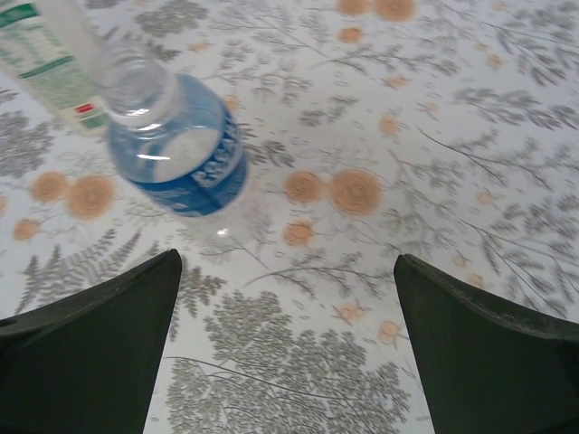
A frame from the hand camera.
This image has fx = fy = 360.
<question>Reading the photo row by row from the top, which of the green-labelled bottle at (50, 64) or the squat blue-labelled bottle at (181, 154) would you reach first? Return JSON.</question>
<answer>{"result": "the green-labelled bottle"}</answer>
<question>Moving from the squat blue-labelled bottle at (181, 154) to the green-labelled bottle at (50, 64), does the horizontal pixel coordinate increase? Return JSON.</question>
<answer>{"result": "no"}</answer>
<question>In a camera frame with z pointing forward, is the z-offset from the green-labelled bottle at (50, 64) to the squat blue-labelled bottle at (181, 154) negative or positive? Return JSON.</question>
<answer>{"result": "negative"}</answer>
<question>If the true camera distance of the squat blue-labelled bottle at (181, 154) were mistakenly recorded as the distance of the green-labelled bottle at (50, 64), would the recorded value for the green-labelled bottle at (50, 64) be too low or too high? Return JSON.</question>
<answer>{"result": "too low"}</answer>
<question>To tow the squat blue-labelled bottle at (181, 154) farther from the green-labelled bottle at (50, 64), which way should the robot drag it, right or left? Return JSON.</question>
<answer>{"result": "right"}</answer>
